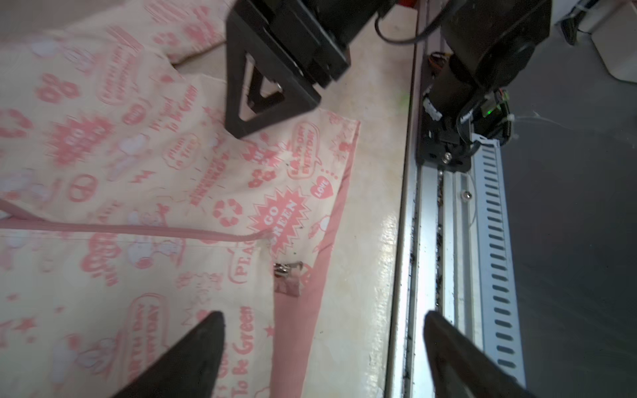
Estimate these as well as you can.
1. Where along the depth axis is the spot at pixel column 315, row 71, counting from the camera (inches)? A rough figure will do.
6in
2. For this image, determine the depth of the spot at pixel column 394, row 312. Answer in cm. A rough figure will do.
23cm
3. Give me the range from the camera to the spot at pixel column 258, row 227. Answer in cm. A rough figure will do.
24cm
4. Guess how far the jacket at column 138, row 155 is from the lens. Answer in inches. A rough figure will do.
10in
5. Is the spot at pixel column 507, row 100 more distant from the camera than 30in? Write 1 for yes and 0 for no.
0
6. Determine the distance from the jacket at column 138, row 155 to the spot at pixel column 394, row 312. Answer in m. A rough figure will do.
0.32m
